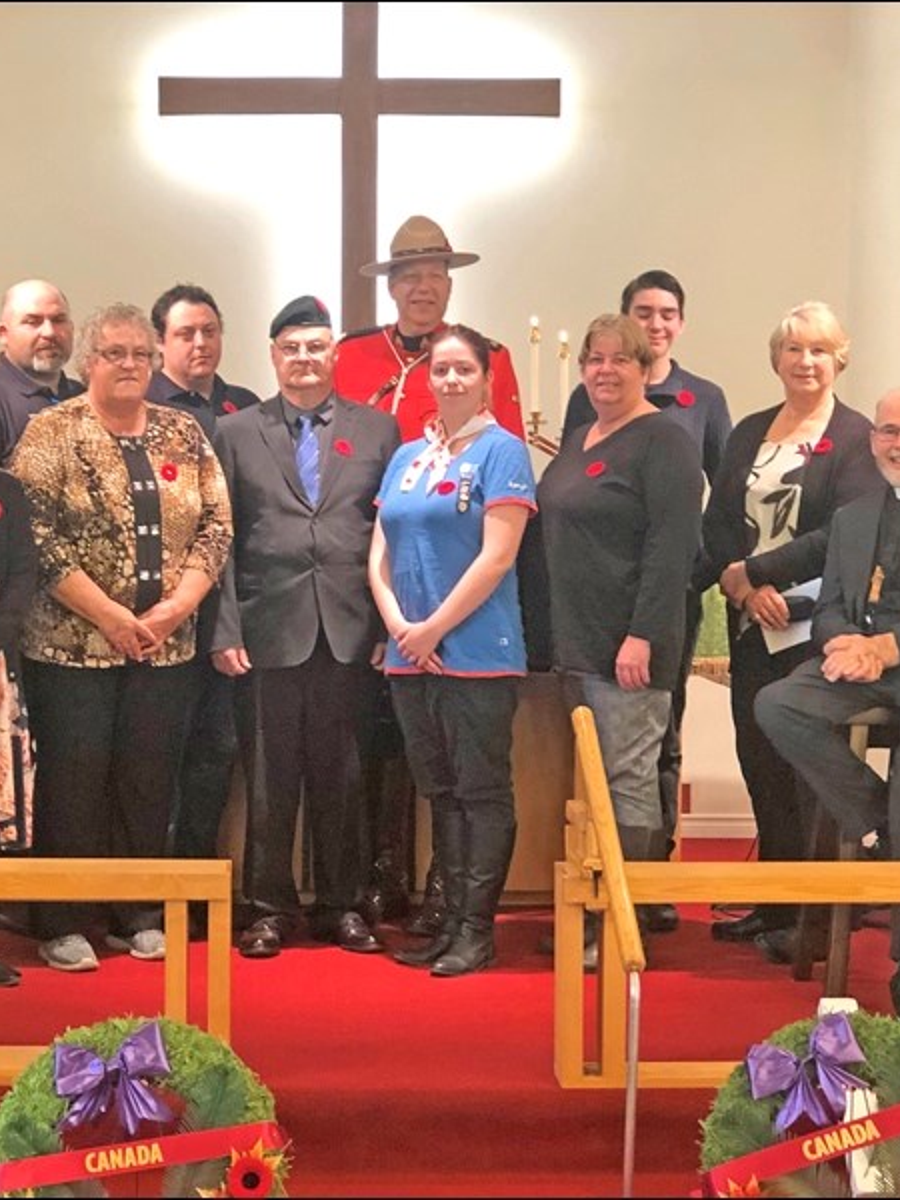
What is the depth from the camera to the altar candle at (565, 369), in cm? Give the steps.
Edge pixels: (562, 329), (562, 420)
Physical size parallel to the image plane ≈ 25.4 cm
Apparent size = 420 - 329 = 91 px
Focal length ≈ 1940 px
Distance from the camera = focal length · physical size / apparent size = 1940 · 25.4 / 91 = 541.5 cm
